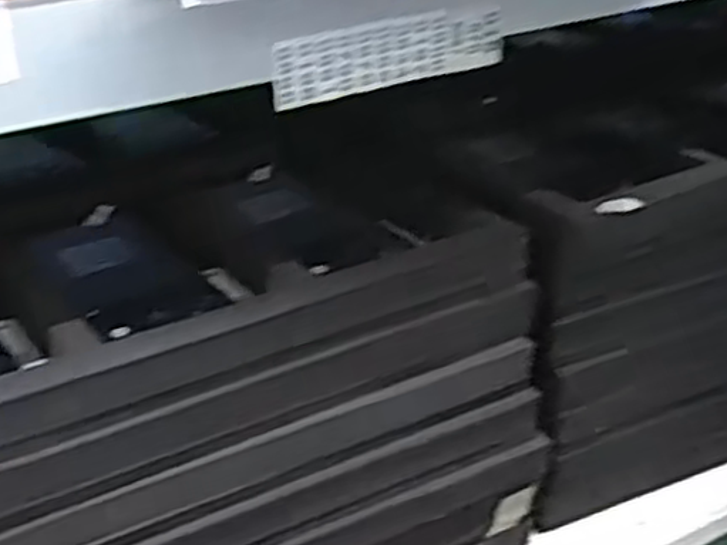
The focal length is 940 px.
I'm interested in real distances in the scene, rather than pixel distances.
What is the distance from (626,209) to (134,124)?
1.255 ft

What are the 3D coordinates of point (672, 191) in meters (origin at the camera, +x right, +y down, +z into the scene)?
(0.169, -0.046, 0.566)

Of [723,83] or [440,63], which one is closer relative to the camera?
[440,63]

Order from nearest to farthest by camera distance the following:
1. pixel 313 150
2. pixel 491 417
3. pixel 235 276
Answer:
pixel 235 276 < pixel 491 417 < pixel 313 150

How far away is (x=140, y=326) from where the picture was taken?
445mm

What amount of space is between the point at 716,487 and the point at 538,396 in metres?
0.22

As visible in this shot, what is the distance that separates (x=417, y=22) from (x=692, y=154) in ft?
0.85

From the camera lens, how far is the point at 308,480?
1.706ft

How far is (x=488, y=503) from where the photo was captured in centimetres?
58.8

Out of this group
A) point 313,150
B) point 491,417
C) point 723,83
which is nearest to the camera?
point 491,417

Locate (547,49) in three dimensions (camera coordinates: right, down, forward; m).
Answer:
(0.154, -0.193, 0.854)

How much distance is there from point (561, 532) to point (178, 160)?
1.215ft

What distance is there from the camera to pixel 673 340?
610 mm

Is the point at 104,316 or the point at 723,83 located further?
the point at 723,83

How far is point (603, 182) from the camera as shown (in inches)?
23.53

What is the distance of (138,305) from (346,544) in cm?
19.7

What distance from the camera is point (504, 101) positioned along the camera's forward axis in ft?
2.41

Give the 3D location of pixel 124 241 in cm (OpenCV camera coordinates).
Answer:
(-13.9, -1.8, 53.1)

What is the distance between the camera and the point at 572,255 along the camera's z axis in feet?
1.84

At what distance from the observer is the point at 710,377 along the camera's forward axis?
0.63 metres

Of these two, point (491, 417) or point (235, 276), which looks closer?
point (235, 276)

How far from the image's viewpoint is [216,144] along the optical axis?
678 millimetres

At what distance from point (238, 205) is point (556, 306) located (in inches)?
7.86
